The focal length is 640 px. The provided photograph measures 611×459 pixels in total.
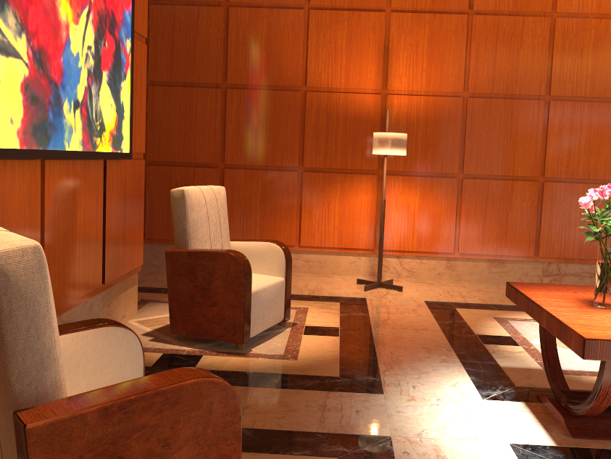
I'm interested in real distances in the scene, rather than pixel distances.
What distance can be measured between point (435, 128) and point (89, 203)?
3812 millimetres

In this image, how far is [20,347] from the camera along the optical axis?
4.87ft

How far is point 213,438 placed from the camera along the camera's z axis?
1.73 m

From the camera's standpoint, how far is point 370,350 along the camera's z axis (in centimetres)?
403

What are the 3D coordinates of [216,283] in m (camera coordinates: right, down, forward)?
(-0.54, 0.33, 3.92)

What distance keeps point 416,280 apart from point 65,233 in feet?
13.0

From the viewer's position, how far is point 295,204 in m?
6.51

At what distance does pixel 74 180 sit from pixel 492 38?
4.47 m

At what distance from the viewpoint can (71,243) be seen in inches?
133

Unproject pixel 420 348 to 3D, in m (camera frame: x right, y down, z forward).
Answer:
(0.73, 0.76, 4.12)

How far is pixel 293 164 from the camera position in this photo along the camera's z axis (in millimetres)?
6461

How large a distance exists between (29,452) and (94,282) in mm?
2389

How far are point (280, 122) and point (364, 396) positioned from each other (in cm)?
375

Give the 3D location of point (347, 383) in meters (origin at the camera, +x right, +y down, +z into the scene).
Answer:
(0.22, 0.82, 3.43)

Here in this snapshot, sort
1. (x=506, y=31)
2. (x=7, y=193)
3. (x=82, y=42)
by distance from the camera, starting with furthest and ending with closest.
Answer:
(x=506, y=31)
(x=82, y=42)
(x=7, y=193)

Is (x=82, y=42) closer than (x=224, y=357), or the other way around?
(x=82, y=42)

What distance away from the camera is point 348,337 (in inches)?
170

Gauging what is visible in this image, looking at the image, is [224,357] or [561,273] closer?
[224,357]

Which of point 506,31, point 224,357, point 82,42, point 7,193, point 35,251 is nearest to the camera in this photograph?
point 35,251

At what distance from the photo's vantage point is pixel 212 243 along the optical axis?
14.1ft

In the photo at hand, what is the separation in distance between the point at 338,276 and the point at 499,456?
13.0 feet

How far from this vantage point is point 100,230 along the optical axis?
3784 mm

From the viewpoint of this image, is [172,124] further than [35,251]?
Yes
